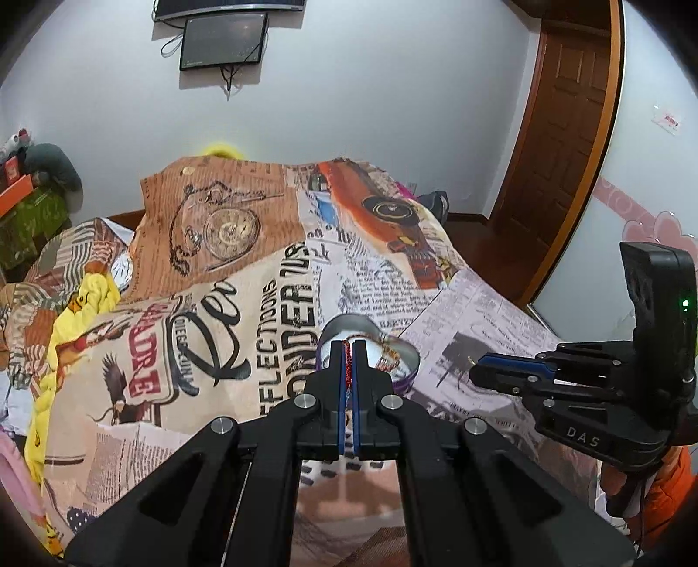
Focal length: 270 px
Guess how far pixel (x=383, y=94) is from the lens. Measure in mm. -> About 1242 mm from the camera.
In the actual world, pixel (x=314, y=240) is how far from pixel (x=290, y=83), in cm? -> The distance is about 111.9 cm.
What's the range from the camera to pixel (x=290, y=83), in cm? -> Close to 105.3 cm.
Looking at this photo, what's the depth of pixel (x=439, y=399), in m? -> 0.235 m from the camera.
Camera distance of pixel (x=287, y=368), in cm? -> It's about 25.4 cm away.
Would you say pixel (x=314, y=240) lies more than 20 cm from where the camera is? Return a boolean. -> True
